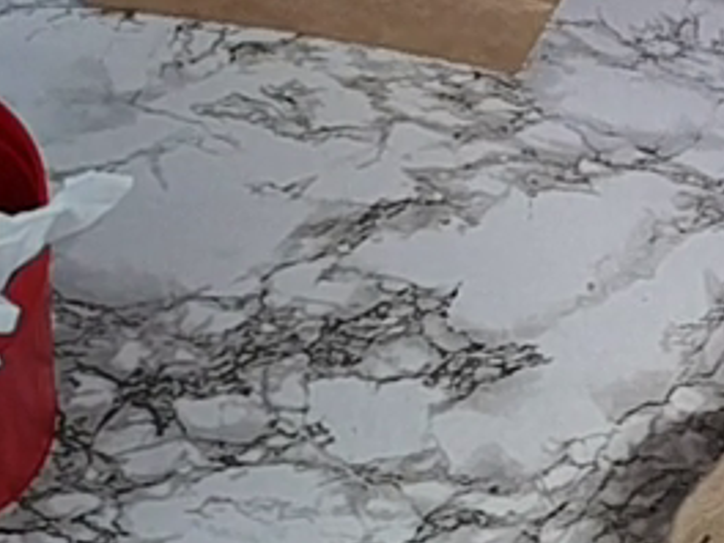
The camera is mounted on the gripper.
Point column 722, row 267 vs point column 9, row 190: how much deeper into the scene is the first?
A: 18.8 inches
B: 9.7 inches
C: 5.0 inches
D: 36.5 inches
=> B
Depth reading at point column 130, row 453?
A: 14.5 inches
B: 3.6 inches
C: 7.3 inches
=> A
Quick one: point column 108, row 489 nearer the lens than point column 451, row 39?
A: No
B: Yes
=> B
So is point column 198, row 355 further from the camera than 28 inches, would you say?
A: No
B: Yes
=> A
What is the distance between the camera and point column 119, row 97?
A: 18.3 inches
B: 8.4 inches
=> A
